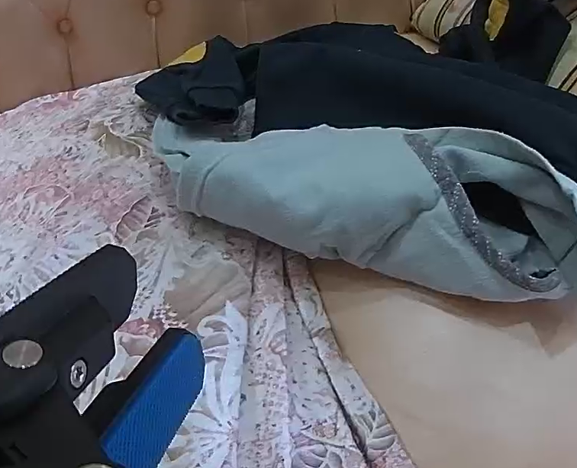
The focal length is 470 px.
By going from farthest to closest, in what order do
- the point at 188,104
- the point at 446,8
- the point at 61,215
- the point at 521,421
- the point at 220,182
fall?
1. the point at 446,8
2. the point at 188,104
3. the point at 61,215
4. the point at 220,182
5. the point at 521,421

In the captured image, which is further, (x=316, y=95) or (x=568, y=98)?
(x=316, y=95)

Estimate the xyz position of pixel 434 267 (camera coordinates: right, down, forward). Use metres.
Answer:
(0.104, 0.025, 0.325)

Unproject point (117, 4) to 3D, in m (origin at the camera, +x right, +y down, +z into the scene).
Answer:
(-0.266, -0.319, 0.596)

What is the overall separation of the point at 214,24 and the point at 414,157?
18.67 inches

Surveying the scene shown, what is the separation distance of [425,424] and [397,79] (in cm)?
30.1

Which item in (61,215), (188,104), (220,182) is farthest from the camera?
(188,104)

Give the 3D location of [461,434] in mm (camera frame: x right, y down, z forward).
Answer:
(112, 143, 289)

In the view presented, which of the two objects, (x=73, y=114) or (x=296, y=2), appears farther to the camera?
(x=296, y=2)

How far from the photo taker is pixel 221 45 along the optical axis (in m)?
0.578

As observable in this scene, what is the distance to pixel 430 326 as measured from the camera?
0.343 m

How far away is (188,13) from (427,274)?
0.536m

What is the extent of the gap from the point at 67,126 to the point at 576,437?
63.0 cm

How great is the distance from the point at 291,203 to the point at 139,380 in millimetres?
253

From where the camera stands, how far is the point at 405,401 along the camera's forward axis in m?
0.309

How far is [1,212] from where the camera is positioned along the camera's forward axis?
42.1cm

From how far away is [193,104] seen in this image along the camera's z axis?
49.4cm

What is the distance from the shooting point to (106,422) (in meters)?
0.081

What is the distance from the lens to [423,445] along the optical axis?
0.945 feet

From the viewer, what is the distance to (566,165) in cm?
31.4

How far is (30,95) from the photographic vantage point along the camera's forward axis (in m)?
0.645

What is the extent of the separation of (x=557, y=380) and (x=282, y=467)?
20.8 centimetres

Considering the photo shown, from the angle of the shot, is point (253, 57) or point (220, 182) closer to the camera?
point (220, 182)
